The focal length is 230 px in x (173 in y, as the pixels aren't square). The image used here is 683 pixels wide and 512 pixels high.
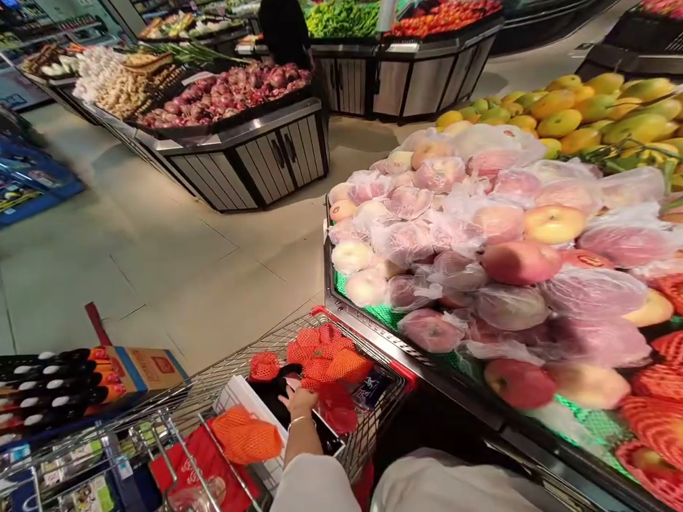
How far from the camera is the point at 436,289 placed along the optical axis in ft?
1.229

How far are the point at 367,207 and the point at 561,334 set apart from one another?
0.401 meters

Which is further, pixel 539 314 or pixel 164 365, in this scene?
pixel 164 365

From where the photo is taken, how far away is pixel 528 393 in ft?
1.056

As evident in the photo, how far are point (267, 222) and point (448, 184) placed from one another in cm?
166.3

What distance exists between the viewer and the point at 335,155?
226.8 cm

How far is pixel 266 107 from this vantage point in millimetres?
1367

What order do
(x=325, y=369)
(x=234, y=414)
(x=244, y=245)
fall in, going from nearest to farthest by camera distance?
(x=234, y=414) → (x=325, y=369) → (x=244, y=245)

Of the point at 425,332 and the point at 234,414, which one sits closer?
the point at 425,332

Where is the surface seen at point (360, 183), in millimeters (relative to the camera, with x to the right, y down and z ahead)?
(38, -205, 495)

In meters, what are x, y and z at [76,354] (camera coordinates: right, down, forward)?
(-1.124, 0.557, 0.836)

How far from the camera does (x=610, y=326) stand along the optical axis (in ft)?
1.030

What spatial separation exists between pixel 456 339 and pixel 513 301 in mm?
108

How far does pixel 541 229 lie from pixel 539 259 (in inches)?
3.49

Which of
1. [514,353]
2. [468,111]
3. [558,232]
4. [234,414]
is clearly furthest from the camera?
[468,111]

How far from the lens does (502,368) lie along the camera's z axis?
1.127ft

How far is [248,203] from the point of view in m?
1.845

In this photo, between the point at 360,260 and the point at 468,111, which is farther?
the point at 468,111

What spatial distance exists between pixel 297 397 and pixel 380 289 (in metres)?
0.483

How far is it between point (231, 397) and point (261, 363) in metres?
0.134

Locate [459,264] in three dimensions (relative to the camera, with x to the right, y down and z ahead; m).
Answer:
(0.181, 0.018, 0.371)

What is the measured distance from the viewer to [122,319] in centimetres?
149.2

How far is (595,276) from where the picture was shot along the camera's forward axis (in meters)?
0.307
